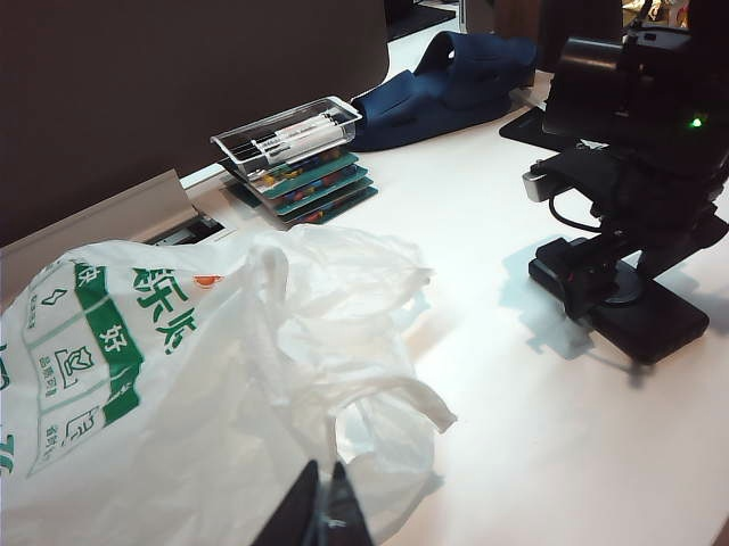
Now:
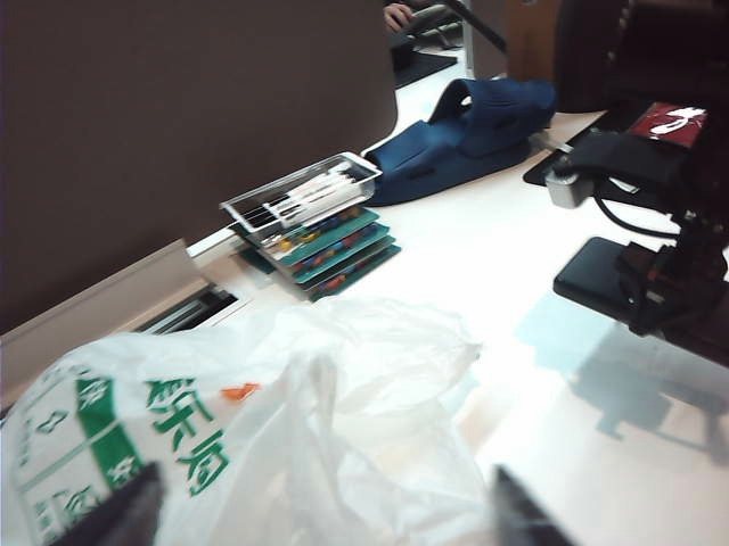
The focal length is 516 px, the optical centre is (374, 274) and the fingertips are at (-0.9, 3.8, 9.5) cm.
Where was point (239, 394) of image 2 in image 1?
[209, 280]
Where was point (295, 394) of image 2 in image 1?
[249, 275]
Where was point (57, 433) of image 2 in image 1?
[58, 305]
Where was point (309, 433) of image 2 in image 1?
[258, 303]
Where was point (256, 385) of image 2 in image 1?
[224, 276]
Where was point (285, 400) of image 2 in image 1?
[242, 283]
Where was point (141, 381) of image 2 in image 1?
[130, 268]
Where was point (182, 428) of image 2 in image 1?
[162, 304]
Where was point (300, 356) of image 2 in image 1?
[256, 247]
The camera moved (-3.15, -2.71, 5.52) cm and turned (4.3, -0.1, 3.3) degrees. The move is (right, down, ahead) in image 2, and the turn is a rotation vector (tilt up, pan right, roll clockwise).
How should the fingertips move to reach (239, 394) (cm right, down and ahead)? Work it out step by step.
Match in image 1: (209, 280)
Lens distortion: small
With the camera's turn undone = (209, 280) rotated by (-4.3, 0.1, -3.3) degrees = (211, 328)
Shift in y = 328 - 394 = -66 px
Pixels from centre = 328 - 274 = 54 px
Depth = (focal length * move down - pixels from centre * move ahead) / shift = (516 * (-2.71) - 54 * 5.52) / (-66) = (-1398.36 - 298.08) / (-66) = -1696.44 / (-66) = 25.7 cm
Right of the camera = (x - centre x) * depth / focal length = (239 - 374) * 25.7 / 516 = -6.7 cm
Down from the camera = (y - centre y) * depth / focal length = (394 - 274) * 25.7 / 516 = 6.0 cm
Offset = (right, down, depth) - fingertips = (-6.7, 6.0, 25.7) - (-0.9, 3.8, 9.5) = (-5.8, 2.2, 16.2) cm
Between the fingers? no
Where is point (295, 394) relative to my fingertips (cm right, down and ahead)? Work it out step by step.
Match in image 1: (249, 275)
Lens distortion: small
With the camera's turn undone = (249, 275) rotated by (-4.3, 0.1, -3.3) degrees = (251, 321)
Shift in y = 321 - 394 = -73 px
Pixels from centre = 321 - 274 = 47 px
Depth = (focal length * move down - pixels from centre * move ahead) / shift = (516 * (-2.71) - 47 * 5.52) / (-73) = (-1398.36 - 259.44) / (-73) = -1657.8 / (-73) = 22.7 cm
Right of the camera = (x - centre x) * depth / focal length = (295 - 374) * 22.7 / 516 = -3.5 cm
Down from the camera = (y - centre y) * depth / focal length = (394 - 274) * 22.7 / 516 = 5.3 cm
Offset = (right, down, depth) - fingertips = (-3.5, 5.3, 22.7) - (-0.9, 3.8, 9.5) = (-2.6, 1.5, 13.2) cm
Between the fingers? no
